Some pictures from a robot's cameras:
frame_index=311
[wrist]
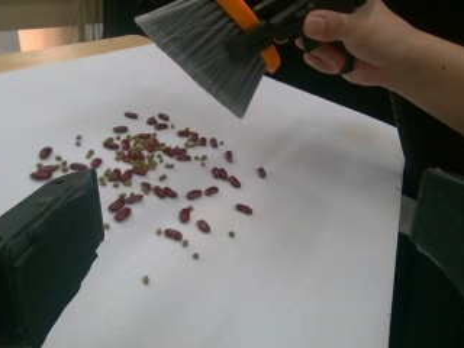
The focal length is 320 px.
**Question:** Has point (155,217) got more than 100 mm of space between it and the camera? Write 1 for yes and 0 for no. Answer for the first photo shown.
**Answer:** 1

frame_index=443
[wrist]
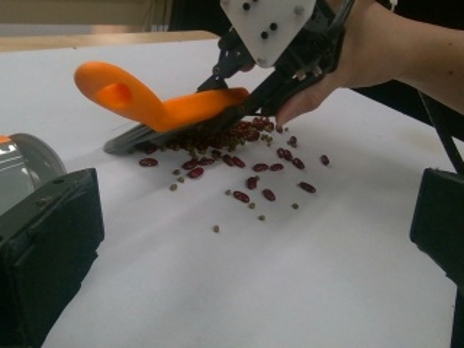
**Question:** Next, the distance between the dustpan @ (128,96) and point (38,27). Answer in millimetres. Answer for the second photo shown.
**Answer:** It comes to 1540 mm.

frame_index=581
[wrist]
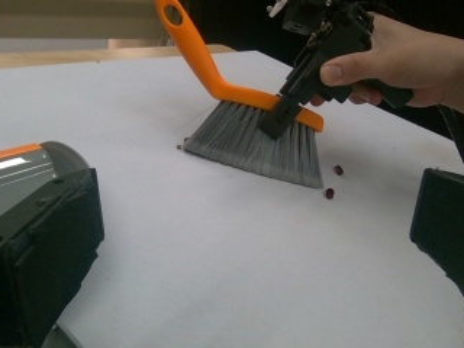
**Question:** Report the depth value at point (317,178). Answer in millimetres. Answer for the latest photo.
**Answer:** Depth: 327 mm.

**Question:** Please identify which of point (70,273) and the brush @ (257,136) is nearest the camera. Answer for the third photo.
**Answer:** Point (70,273) is nearer.

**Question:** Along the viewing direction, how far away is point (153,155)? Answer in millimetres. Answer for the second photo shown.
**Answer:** Estimated at 278 mm.

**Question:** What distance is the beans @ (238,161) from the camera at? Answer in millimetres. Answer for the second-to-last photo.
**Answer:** Maybe 301 mm.

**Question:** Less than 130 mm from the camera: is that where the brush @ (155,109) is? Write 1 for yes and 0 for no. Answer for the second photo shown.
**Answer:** 0

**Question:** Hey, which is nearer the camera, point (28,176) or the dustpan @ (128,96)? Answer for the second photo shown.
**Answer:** The dustpan @ (128,96), it seems.

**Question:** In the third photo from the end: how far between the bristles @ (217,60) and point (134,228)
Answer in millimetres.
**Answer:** approx 163 mm

